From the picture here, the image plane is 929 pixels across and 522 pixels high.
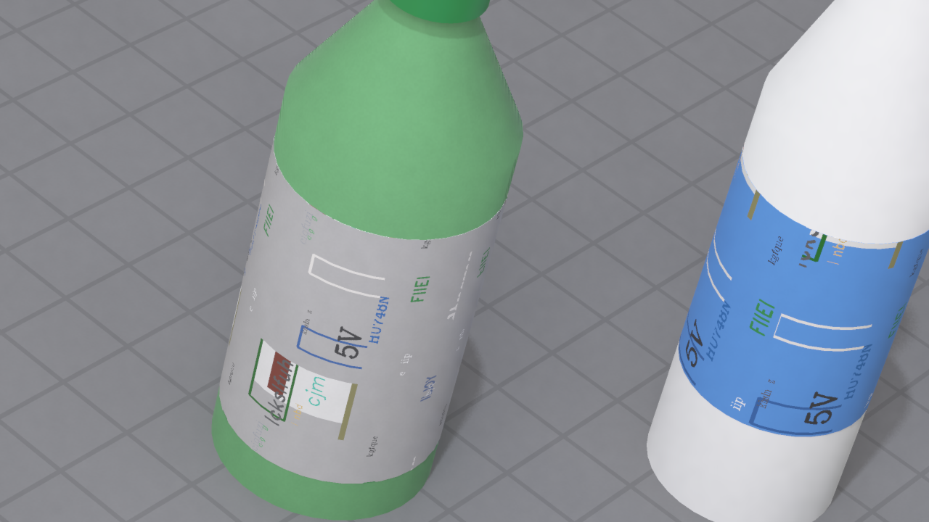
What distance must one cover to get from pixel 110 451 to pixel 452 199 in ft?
0.473

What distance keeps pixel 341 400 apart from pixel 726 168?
0.249 m

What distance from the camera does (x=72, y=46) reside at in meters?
1.151

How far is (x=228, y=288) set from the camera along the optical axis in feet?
3.519

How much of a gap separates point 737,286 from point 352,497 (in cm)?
12.7

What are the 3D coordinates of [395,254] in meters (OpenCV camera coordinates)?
(-0.019, -0.002, 0.939)

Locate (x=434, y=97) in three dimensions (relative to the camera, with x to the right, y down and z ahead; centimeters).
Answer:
(-0.8, -4.4, 92.1)

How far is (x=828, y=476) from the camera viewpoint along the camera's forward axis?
1034 millimetres

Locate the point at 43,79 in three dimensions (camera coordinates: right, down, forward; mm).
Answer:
(-139, -60, 1134)

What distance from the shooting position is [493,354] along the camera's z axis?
3.527 ft

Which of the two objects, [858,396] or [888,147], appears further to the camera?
[858,396]

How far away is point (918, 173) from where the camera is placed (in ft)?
3.130

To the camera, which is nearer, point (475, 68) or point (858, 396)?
point (475, 68)

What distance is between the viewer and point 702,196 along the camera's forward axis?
1.161 meters

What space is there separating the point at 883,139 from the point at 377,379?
15.7 centimetres

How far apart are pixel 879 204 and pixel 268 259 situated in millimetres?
171

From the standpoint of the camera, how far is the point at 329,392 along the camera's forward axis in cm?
97.1

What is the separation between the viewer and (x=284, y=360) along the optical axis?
972 mm

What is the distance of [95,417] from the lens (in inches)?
39.97

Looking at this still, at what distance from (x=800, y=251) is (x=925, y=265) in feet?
0.642
